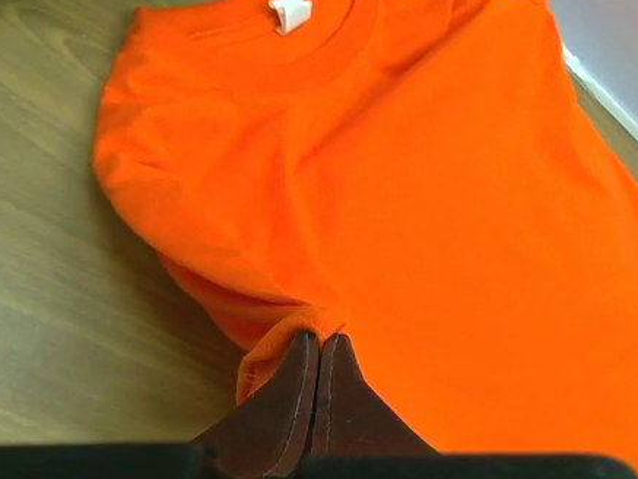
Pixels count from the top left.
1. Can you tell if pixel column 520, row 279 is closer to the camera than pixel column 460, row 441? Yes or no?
No.
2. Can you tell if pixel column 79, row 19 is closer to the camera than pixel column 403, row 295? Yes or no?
Yes.
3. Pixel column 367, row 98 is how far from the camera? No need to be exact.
40 centimeters.
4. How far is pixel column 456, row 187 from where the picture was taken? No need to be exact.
42 centimeters.
